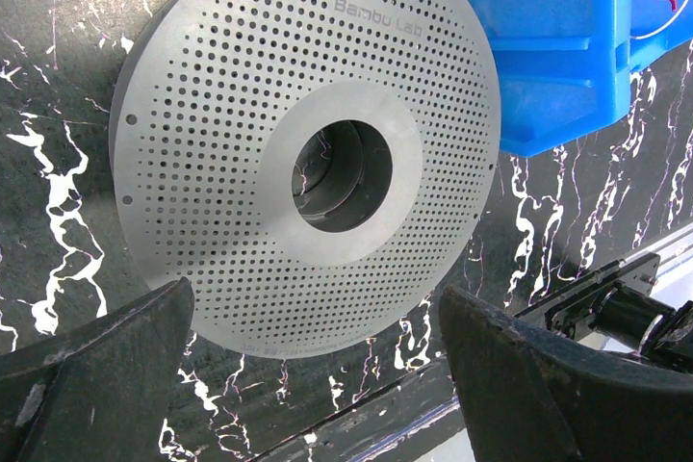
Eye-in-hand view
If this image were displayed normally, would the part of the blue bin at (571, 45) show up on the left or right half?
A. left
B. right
B. right
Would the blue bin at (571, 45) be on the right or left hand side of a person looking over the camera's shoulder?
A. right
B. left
A. right
